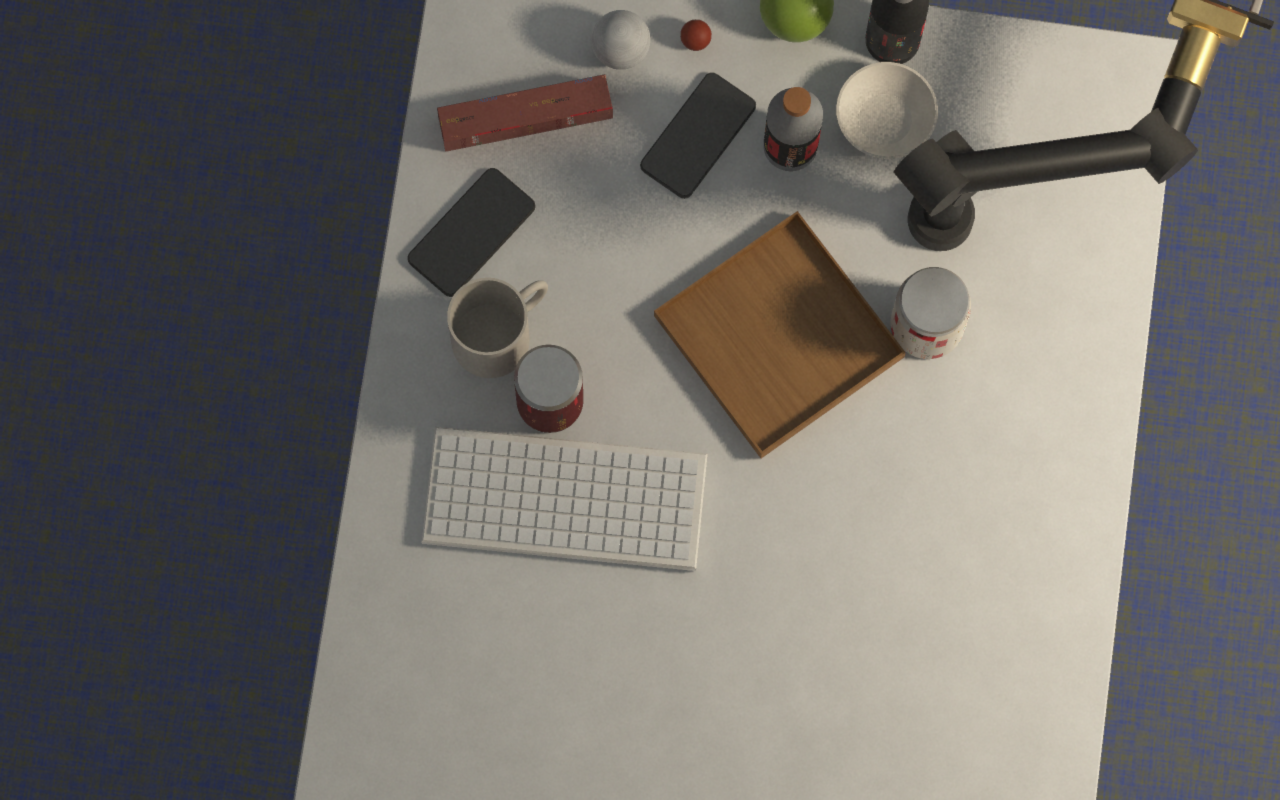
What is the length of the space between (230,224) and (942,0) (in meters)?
0.98

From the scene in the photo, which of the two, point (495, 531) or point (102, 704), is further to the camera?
point (102, 704)

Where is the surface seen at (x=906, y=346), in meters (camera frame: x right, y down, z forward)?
(0.294, -0.059, 4.121)

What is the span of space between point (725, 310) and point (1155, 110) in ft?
1.73

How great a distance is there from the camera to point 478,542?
13.381 feet

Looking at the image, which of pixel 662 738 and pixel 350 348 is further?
pixel 350 348

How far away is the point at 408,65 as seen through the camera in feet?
16.08

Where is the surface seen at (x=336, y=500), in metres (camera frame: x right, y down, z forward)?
(-0.386, 0.128, 4.762)

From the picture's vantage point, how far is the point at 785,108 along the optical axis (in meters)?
4.05

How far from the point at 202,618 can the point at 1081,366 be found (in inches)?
48.51

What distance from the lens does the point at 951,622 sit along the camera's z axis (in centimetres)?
407.5

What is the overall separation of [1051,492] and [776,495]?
11.90 inches

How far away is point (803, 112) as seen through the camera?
4.05 meters

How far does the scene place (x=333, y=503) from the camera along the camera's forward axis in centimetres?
476.1

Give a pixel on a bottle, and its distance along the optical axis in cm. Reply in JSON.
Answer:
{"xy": [792, 129], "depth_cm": 407.6}

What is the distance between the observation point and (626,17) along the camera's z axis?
417.4 cm

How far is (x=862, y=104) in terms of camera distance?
421.2cm

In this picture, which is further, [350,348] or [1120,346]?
[350,348]
